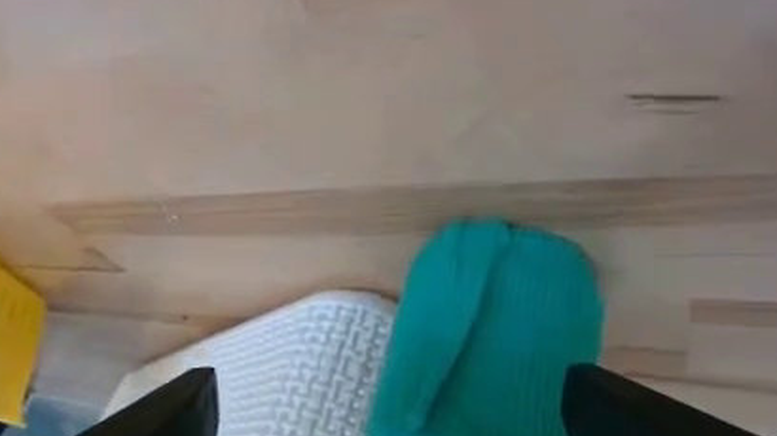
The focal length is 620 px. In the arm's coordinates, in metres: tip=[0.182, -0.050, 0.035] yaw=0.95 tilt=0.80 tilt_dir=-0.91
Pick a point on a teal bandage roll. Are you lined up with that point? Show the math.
Teal bandage roll: pixel (499, 311)
Where the gripper would land if it went straight down: (463, 188)
Gap right in the picture: about 0.014 m
Gap up in the picture: about -0.011 m
Picture right, in the arm's axes = (cos(yaw), sin(yaw)) = (cos(0.95), sin(0.95)) = (0.582, 0.813)
Picture up, in the arm's axes = (-sin(yaw), cos(yaw)) = (-0.813, 0.582)
Move = gap right * picture right + gap up * picture up = 0.014 * (0.582, 0.813) + (-0.011) * (-0.813, 0.582) = (0.017, 0.005) m
New position = tip + move = (0.182, -0.050) + (0.017, 0.005) = (0.199, -0.045) m
Length of the move = sqrt(0.017^2 + 0.005^2) = 0.018 m
Lined up (within 0.02 m)? 0.018 < 0.02, so yes
